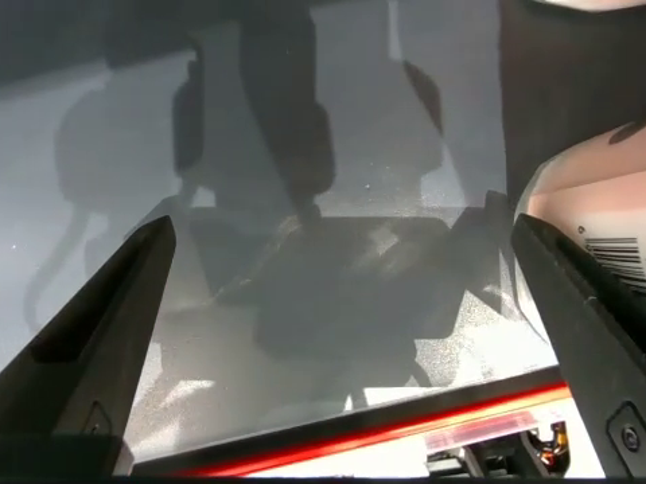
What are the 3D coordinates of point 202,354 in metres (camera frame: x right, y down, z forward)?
(-0.039, 0.037, 0.143)

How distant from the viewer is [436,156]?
0.146 metres

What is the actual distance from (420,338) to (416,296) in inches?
0.55

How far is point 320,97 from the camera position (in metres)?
0.145

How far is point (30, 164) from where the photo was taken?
141 millimetres

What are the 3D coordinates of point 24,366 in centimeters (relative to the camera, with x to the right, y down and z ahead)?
(-5.2, 2.2, 7.5)

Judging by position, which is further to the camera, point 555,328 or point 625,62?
point 625,62

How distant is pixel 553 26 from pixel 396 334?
114mm

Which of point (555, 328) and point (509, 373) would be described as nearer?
point (555, 328)

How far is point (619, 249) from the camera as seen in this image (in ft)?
0.329

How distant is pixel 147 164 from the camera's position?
0.142m

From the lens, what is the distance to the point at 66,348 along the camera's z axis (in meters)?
0.082

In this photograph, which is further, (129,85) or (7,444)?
(129,85)

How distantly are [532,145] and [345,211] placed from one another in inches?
2.59

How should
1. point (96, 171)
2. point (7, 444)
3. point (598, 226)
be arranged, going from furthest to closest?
1. point (96, 171)
2. point (598, 226)
3. point (7, 444)

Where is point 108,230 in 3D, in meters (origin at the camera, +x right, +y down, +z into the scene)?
(-0.070, -0.004, 0.142)

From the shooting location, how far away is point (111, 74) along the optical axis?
14.2 centimetres

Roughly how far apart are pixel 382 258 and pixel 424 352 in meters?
0.034

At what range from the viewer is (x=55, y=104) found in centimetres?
14.1

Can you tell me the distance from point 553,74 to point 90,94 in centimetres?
15.2

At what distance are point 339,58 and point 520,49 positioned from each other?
0.195ft

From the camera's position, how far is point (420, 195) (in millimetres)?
146

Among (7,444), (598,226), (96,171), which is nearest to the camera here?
(7,444)
